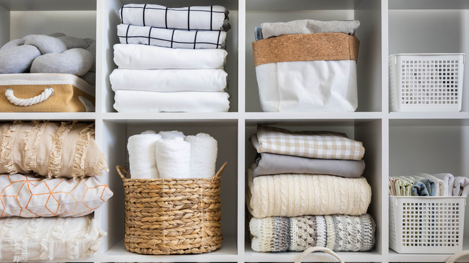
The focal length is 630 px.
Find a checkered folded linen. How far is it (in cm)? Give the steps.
Position in the image: (306, 144)
Edge pixels: (249, 138), (364, 150)
Size in the image = √((364 - 249)² + (150 - 138)²) = 116 px
Real size ≈ 29.3 cm
Depth = focal length · real size / size in the image = 630 · 29.3 / 116 = 159.1 cm
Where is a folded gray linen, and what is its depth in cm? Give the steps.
Position in the image: (306, 166)
Edge pixels: (256, 162), (364, 168)
Size in the image = √((364 - 256)² + (168 - 162)²) = 108 px
Real size ≈ 27.4 cm
Depth = focal length · real size / size in the image = 630 · 27.4 / 108 = 159.8 cm
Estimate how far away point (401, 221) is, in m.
1.548
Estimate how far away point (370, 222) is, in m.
1.570
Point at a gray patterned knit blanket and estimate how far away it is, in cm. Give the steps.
Position in the image: (312, 233)
Edge pixels: (251, 234), (374, 232)
Size in the image = √((374 - 251)² + (234 - 232)²) = 123 px
Real size ≈ 30.4 cm
Depth = focal length · real size / size in the image = 630 · 30.4 / 123 = 155.7 cm
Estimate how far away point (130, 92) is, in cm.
158.1
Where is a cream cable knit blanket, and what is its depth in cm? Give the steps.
Position in the image: (306, 195)
Edge pixels: (246, 194), (370, 196)
Size in the image = √((370 - 246)² + (196 - 194)²) = 124 px
Real size ≈ 30.9 cm
Depth = focal length · real size / size in the image = 630 · 30.9 / 124 = 157.0 cm
